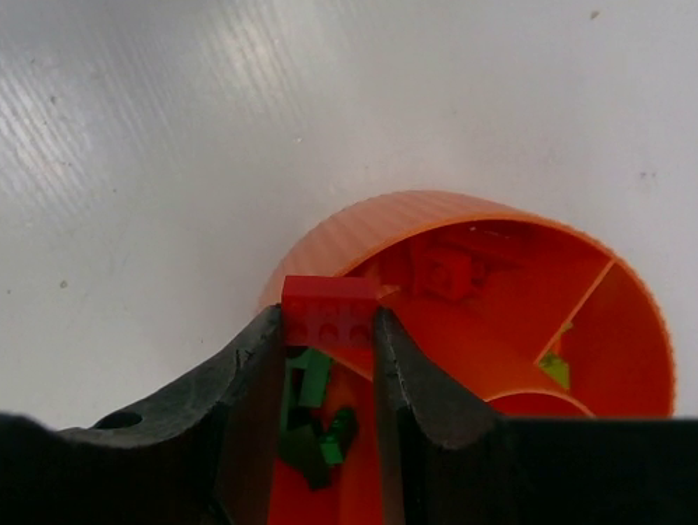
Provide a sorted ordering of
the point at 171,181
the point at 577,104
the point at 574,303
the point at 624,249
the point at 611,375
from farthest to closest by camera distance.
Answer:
the point at 624,249, the point at 577,104, the point at 171,181, the point at 611,375, the point at 574,303

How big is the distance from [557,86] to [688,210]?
9.9 cm

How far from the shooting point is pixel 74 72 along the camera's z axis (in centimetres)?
22.2

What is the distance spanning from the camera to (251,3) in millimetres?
227

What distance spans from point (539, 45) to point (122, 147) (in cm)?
19.2

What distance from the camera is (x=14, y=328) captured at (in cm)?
24.0

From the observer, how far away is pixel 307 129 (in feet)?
0.794

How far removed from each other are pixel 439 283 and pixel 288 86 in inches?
4.22

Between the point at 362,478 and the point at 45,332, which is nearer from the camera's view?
the point at 362,478

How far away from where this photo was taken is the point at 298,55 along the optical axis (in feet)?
0.769

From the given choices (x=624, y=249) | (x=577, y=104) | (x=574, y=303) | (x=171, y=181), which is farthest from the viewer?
(x=624, y=249)

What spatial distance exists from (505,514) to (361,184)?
0.224m

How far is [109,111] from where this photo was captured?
0.227 metres

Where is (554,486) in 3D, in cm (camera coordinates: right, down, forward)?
(1.2, 1.3, 3.1)

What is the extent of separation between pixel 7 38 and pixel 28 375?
14.4cm

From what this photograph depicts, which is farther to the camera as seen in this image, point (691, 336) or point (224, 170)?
point (691, 336)

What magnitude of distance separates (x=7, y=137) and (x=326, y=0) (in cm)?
14.5

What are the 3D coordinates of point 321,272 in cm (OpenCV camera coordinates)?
(-0.8, 0.3, 16.7)

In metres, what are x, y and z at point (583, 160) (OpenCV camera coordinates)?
(0.115, -0.050, 0.266)

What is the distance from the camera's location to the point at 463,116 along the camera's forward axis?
0.252 m

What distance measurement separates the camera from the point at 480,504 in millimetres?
38

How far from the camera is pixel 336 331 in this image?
0.143m
